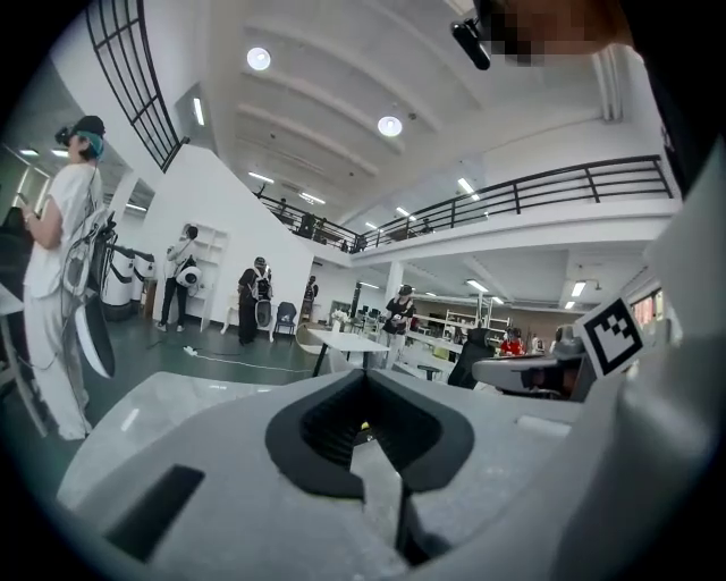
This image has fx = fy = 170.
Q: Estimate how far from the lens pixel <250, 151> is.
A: 5.06 meters
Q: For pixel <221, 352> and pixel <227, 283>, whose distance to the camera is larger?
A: pixel <227, 283>
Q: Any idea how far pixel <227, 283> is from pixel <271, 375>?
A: 2.16 meters
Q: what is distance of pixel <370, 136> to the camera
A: 4.58 meters
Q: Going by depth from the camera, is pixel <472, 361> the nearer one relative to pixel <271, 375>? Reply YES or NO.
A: YES
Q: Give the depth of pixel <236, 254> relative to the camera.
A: 2.98 meters
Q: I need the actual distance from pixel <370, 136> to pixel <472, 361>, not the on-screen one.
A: 6.52 meters
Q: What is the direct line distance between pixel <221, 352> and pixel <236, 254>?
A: 1.95 meters
